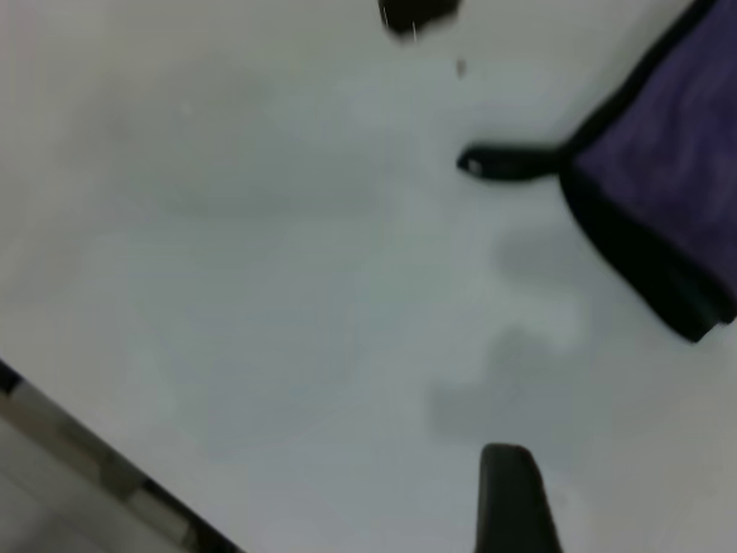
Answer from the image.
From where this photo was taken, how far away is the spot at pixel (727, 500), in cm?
Around 34.0cm
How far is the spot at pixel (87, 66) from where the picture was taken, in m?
Around 0.395m
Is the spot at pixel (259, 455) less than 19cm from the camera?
No
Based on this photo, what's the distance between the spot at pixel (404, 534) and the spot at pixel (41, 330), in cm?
Around 20.9cm
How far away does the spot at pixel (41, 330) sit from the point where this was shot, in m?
Around 0.393m
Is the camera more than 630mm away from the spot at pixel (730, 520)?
No
